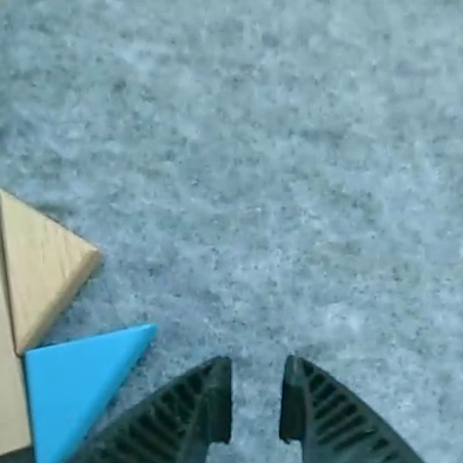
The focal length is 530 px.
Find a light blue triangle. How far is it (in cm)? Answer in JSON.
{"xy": [77, 384], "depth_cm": 13.5}
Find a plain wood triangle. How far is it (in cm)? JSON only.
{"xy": [41, 266], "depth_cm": 14.3}
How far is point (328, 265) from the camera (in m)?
0.15
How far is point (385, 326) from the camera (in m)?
0.15
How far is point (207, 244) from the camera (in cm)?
15.4
